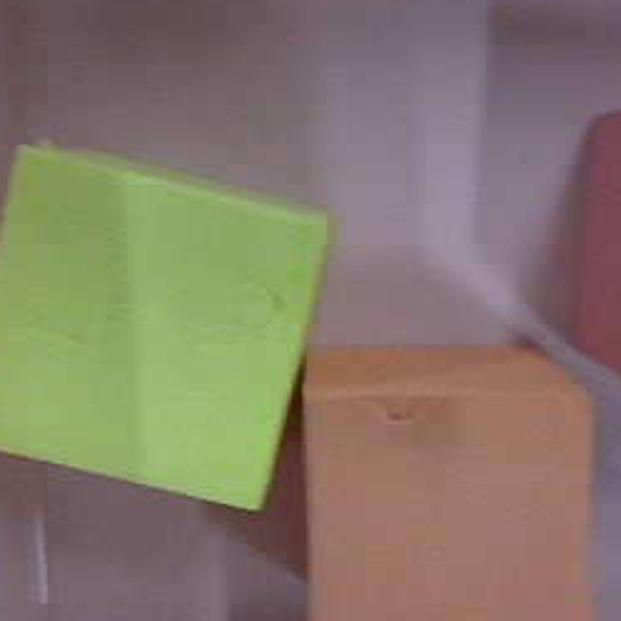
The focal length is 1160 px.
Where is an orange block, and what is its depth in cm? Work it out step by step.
Location: (450, 455)
Edges: (310, 523), (590, 517)
Span in the image = √((590 - 310)² + (523 - 517)²) = 280 px
Real span ≈ 5.8 cm
Depth = focal length × real span / span in the image = 1160 × 5.8 / 280 = 24.0 cm
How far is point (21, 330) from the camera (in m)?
0.231
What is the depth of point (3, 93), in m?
0.273
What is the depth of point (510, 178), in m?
0.298
